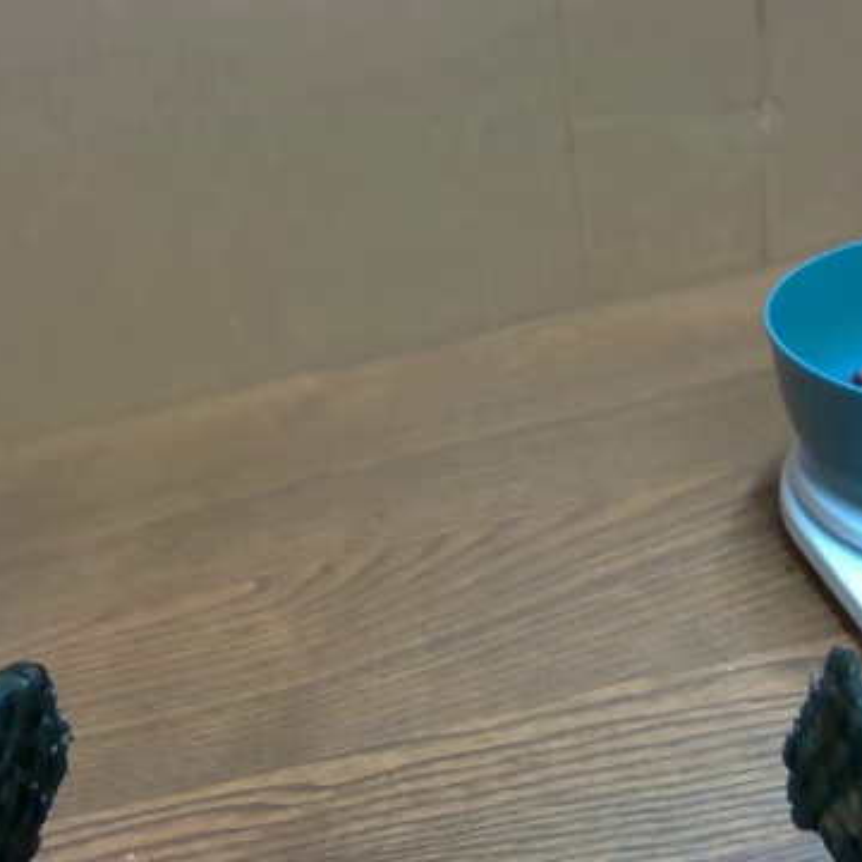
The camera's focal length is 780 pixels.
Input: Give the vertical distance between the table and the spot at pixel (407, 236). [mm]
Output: 85 mm
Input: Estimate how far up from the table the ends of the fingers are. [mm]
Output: 171 mm
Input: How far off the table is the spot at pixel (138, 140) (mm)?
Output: 193 mm
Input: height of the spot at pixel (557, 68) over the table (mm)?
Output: 175 mm
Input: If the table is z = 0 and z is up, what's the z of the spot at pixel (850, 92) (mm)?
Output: 113 mm
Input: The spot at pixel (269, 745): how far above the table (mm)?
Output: 0 mm
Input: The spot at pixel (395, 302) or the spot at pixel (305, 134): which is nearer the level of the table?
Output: The spot at pixel (395, 302)
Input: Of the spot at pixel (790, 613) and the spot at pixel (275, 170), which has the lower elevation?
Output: The spot at pixel (790, 613)
